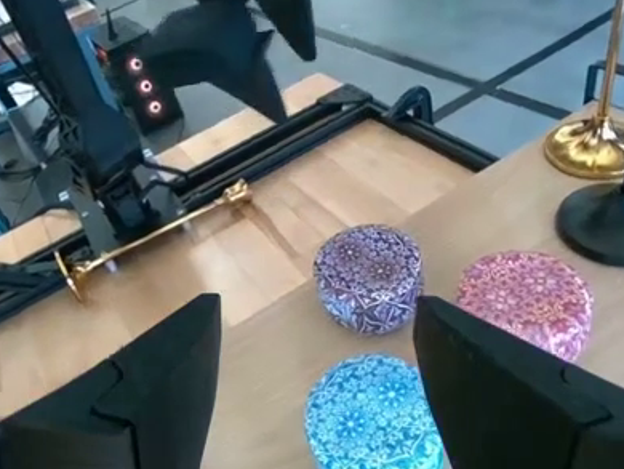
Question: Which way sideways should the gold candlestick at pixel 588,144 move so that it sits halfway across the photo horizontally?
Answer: left

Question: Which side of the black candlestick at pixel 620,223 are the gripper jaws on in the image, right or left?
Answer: left

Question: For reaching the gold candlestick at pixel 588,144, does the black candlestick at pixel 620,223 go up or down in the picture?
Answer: up

